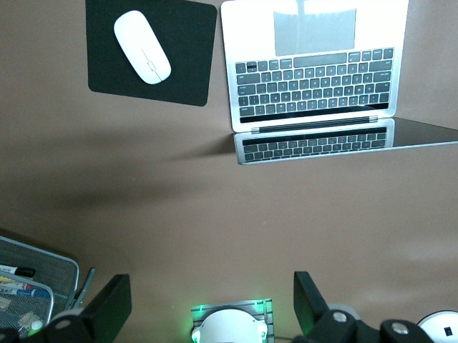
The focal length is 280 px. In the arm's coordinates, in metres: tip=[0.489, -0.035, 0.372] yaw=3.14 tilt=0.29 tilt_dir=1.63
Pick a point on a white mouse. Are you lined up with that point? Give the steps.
White mouse: at (137, 39)
Going straight down, the gripper lands at: (221, 134)
Error right in the picture ≈ -0.126 m
Error up in the picture ≈ 0.160 m
Picture right, in the arm's axes = (cos(yaw), sin(yaw)) = (cos(3.14), sin(3.14)) = (-1.000, 0.002)
Picture up, in the arm's axes = (-sin(yaw), cos(yaw)) = (-0.002, -1.000)
Move = error right · picture right + error up · picture up = -0.126 · (-1.000, 0.002) + 0.160 · (-0.002, -1.000) = (0.126, -0.160) m
Target = tip + move = (0.489, -0.035) + (0.126, -0.160) = (0.615, -0.195) m
Distance to move = √(0.126² + (-0.160)²) = 0.204 m
Lined up (within 0.02 m)? 0.204 ≥ 0.02, so no
